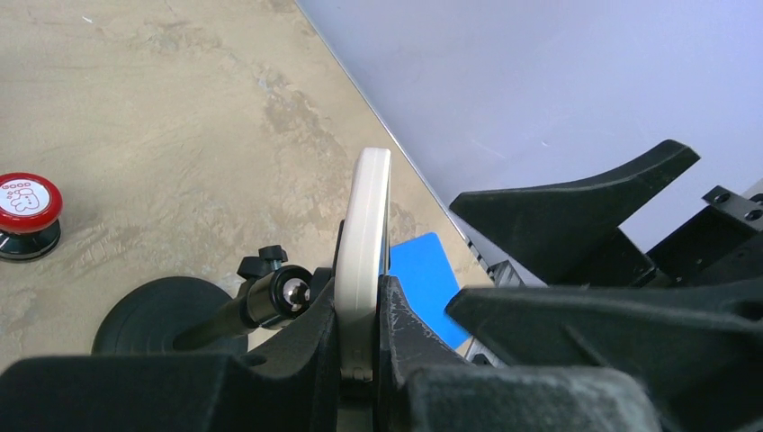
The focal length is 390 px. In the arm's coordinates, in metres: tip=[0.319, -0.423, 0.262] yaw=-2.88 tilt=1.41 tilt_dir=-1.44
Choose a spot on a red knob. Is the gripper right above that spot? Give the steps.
Red knob: at (30, 195)
Spot straight below the gripper: (188, 369)
Offset right in the image ≈ -0.130 m
Offset up in the image ≈ 0.073 m
Image right, in the arm's axes = (cos(yaw), sin(yaw)) = (cos(-2.88), sin(-2.88)) = (-0.966, -0.259)
Image up, in the arm's axes = (-sin(yaw), cos(yaw)) = (0.259, -0.966)
Move = offset right × image right + offset up × image up = -0.130 × (-0.966, -0.259) + 0.073 × (0.259, -0.966) = (0.144, -0.037) m
New position = tip + move = (0.319, -0.423) + (0.144, -0.037) = (0.463, -0.460) m
Length of the move = √(0.144² + (-0.037)²) = 0.149 m
Lined up (within 0.02 m)? 0.149 ≥ 0.02, so no
